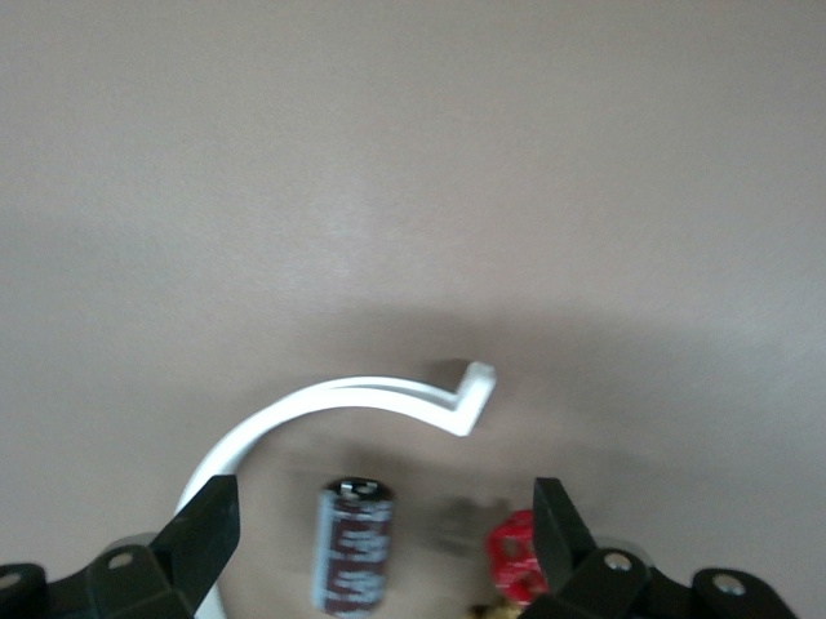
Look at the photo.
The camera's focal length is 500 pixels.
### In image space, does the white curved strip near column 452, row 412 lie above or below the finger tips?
The white curved strip near column 452, row 412 appears above the finger tips in the image.

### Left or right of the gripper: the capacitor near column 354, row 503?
Hmm, left.

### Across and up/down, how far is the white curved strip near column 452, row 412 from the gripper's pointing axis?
Move 24 mm to the right and 22 mm up.

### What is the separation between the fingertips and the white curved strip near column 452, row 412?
It measures 45 mm.

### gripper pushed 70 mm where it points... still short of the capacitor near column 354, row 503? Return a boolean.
false

